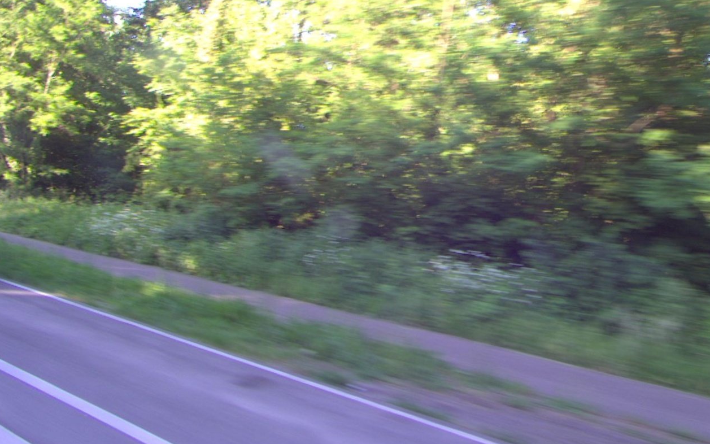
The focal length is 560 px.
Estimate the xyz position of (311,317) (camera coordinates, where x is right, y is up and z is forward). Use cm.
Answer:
(-70, -152, 927)

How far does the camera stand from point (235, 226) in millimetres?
13391

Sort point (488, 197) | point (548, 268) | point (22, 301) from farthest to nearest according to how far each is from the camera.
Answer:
point (488, 197)
point (548, 268)
point (22, 301)

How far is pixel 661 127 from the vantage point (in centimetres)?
1080

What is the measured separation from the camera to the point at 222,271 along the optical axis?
12.2 meters

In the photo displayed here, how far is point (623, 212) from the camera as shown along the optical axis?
387 inches

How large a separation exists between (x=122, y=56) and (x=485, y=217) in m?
23.3

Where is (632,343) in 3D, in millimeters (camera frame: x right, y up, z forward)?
(3954, -1658, 7574)

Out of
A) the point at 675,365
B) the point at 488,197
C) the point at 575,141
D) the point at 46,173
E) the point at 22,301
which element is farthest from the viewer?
the point at 46,173

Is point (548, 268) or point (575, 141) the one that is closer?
point (548, 268)

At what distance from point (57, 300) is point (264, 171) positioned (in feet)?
22.3

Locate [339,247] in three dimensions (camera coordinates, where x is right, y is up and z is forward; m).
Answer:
(-0.31, -0.52, 12.00)

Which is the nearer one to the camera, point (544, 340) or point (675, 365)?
point (675, 365)

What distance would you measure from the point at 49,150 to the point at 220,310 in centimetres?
2705

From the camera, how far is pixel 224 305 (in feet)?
27.2

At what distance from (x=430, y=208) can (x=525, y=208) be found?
2121 mm

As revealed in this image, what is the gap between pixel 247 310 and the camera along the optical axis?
8.18m

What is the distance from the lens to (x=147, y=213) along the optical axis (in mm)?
15954

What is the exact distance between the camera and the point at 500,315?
888 cm

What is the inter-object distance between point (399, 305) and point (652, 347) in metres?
4.03

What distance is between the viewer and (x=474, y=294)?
9.78 meters

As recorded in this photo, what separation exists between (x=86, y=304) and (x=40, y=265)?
133 inches

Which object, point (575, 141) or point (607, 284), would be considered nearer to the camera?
point (607, 284)
